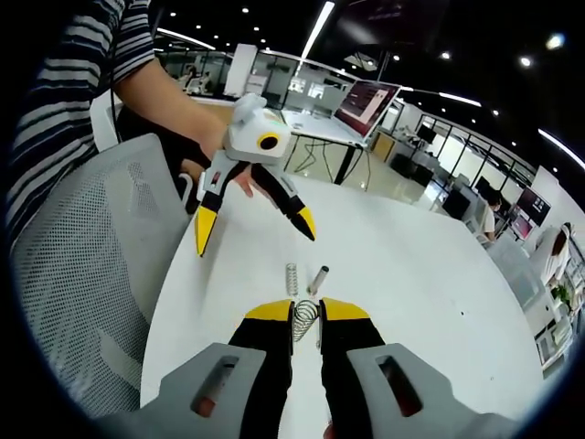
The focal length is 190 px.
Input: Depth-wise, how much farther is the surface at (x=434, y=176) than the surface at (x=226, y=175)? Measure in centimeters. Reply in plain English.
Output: The depth of the surface at (x=434, y=176) exceeds that of the surface at (x=226, y=175) by 443.5 centimetres.
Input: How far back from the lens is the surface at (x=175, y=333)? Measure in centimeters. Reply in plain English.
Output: The range from the camera to the surface at (x=175, y=333) is 16.4 centimetres.
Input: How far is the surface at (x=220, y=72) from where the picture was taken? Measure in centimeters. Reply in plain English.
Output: The camera sees the surface at (x=220, y=72) at a depth of 393.0 centimetres.
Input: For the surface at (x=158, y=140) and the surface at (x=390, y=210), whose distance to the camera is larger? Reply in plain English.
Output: From the camera's viewpoint, the farther of the surface at (x=158, y=140) and the surface at (x=390, y=210) is the surface at (x=390, y=210).
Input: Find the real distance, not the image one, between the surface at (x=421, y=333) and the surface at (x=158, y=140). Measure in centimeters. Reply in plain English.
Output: Measured point to point, the surface at (x=421, y=333) and the surface at (x=158, y=140) are 54.8 centimetres apart.
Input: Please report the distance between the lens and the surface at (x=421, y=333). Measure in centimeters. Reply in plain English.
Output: Seen from the camera, the surface at (x=421, y=333) lies at a depth of 24.6 centimetres.
